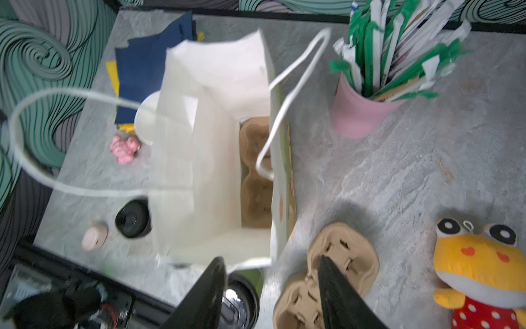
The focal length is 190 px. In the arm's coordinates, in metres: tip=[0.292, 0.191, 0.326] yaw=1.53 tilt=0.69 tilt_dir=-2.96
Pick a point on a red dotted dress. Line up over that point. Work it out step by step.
Red dotted dress: at (477, 315)
Spot straight below the gripper: (282, 240)
Gap right in the picture ≈ 0.276 m
Gap up in the picture ≈ -0.130 m
Picture right, in the arm's axes = (cos(yaw), sin(yaw)) = (cos(1.53), sin(1.53)) = (0.041, 0.999)
Picture up, in the arm's axes = (-sin(yaw), cos(yaw)) = (-0.999, 0.041)
Move = gap right * picture right + gap up * picture up = 0.276 * (0.041, 0.999) + (-0.130) * (-0.999, 0.041) = (0.141, 0.270) m
Target = tip + move = (0.292, 0.191) + (0.141, 0.270) = (0.433, 0.461) m
Length of the move = sqrt(0.141^2 + 0.270^2) = 0.305 m
Already lined up (within 0.02 m)? 0.305 >= 0.02, so no
